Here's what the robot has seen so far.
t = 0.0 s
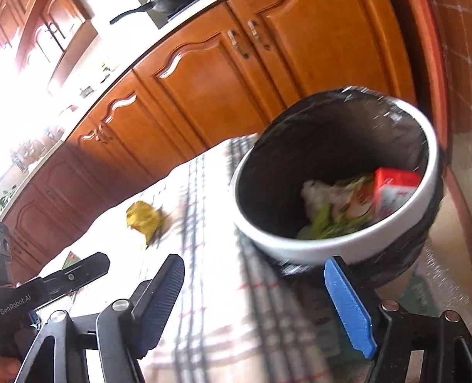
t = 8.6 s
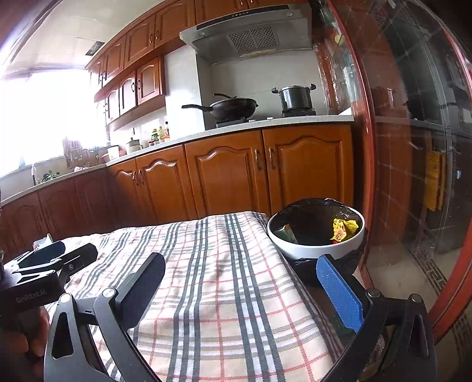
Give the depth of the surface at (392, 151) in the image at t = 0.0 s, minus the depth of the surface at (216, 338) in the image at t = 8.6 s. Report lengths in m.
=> 0.077 meters
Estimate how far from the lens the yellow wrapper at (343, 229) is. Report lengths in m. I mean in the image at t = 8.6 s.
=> 0.324 meters
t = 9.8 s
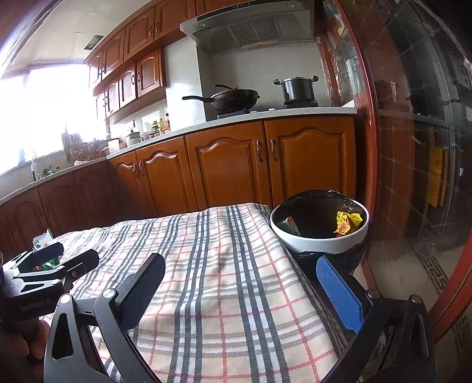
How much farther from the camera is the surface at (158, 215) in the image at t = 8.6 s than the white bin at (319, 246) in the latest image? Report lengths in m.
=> 0.970 meters
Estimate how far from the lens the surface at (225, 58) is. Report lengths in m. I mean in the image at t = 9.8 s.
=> 1.182 meters
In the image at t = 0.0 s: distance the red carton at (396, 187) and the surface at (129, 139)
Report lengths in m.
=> 1.164 meters
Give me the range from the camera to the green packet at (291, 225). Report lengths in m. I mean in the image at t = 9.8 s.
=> 0.364 meters
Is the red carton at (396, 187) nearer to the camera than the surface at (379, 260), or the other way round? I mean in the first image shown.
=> The surface at (379, 260)
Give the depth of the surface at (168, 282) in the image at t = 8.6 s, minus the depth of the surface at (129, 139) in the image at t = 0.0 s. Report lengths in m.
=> -0.833 meters
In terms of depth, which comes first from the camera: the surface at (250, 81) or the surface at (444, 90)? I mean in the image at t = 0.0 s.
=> The surface at (444, 90)
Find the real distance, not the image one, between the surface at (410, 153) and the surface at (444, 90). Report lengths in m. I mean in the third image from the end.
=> 0.479 meters
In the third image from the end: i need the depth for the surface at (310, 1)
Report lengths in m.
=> 0.479 meters
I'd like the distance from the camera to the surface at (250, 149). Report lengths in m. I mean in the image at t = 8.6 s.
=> 0.889 meters
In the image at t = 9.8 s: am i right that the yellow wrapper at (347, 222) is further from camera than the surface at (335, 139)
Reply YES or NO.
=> NO
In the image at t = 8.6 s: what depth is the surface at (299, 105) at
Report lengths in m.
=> 0.928 meters
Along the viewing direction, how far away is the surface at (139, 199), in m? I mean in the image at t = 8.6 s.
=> 1.238 meters
